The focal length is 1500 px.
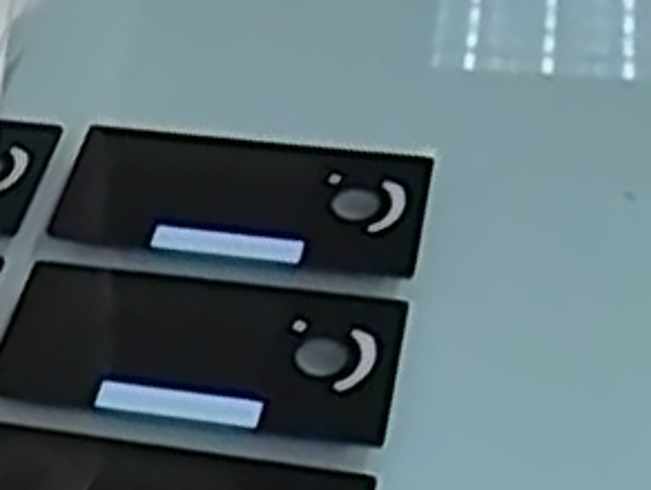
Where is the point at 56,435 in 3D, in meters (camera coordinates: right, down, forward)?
(-0.038, 0.027, 0.213)

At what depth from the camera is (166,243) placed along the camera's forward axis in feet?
0.788

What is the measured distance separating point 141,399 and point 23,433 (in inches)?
0.70

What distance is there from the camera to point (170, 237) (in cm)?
23.9

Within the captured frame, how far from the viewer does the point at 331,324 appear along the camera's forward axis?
22.5 cm

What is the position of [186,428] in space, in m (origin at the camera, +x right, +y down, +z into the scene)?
(-0.020, 0.026, 0.212)

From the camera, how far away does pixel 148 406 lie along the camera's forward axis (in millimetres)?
216

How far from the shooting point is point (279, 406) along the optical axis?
0.216 metres

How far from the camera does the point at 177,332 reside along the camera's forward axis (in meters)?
0.229

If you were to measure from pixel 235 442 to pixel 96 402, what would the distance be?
0.074ft

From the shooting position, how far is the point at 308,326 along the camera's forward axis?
0.225 m

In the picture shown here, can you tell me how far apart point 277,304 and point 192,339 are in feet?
0.046

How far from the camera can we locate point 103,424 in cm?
21.4

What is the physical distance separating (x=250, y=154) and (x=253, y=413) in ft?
0.181

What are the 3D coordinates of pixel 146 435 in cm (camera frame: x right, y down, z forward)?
(-2.6, 2.7, 21.3)

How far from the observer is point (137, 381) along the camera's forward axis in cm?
21.7
